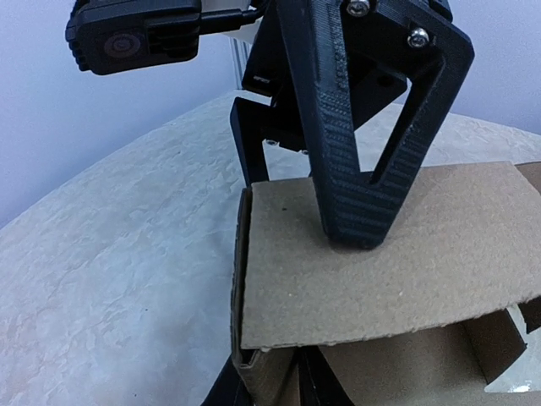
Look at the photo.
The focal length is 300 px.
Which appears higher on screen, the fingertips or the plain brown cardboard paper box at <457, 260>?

The plain brown cardboard paper box at <457, 260>.

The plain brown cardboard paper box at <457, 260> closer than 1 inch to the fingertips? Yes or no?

No.

